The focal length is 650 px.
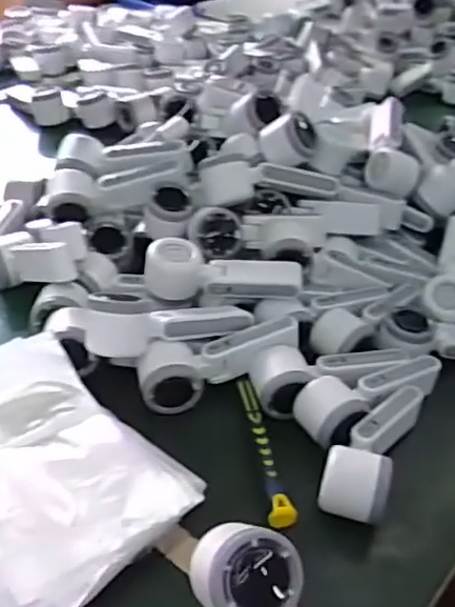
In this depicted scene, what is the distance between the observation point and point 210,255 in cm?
75.1

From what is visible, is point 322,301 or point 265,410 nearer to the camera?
point 265,410

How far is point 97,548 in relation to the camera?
471mm

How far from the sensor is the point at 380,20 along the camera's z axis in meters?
1.509

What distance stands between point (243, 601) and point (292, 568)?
3.6 centimetres

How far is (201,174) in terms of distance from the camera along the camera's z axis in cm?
81.0

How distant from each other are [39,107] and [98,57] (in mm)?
295

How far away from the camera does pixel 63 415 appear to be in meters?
0.565

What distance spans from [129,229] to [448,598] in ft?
1.857

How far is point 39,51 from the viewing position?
1402 mm

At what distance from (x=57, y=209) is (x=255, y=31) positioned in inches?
38.56

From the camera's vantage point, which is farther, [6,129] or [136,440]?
[6,129]

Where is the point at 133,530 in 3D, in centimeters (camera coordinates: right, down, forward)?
(-6.9, 16.9, 48.6)

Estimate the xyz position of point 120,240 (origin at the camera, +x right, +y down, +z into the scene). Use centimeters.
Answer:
(-12.8, -7.5, 80.4)

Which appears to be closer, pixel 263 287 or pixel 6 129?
pixel 263 287

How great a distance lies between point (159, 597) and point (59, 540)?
8.7 centimetres

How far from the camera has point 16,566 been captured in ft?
1.478

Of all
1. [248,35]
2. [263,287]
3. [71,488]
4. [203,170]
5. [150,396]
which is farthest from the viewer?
[248,35]

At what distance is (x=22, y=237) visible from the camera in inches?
31.95

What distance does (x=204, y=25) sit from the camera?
1.543 metres

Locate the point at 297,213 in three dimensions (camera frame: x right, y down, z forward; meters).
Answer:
(0.088, -0.111, 0.811)

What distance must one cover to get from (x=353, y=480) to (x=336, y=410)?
0.254ft

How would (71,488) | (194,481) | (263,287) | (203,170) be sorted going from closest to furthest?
(71,488)
(194,481)
(263,287)
(203,170)
